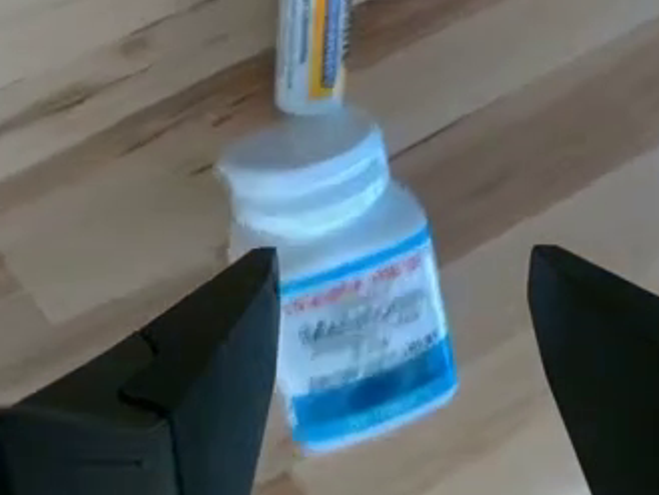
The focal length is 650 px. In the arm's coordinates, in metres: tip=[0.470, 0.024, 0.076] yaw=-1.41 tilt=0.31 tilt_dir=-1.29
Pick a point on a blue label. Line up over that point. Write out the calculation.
Blue label: at (339, 299)
Going straight down, the gripper lands at: (341, 182)
Offset right in the image ≈ -0.003 m
Offset up in the image ≈ -0.026 m
Image right, in the arm's axes = (cos(yaw), sin(yaw)) = (cos(-1.41), sin(-1.41)) = (0.160, -0.987)
Image up, in the arm's axes = (-sin(yaw), cos(yaw)) = (0.987, 0.160)
Move = offset right * image right + offset up * image up = -0.003 * (0.160, -0.987) + (-0.026) * (0.987, 0.160) = (-0.026, -0.001) m
Goal = tip + move = (0.470, 0.024) + (-0.026, -0.001) = (0.444, 0.023) m
Distance to move = sqrt((-0.026)^2 + (-0.001)^2) = 0.026 m
Lined up before moving (within 0.02 m)? 0.026 >= 0.02, so no
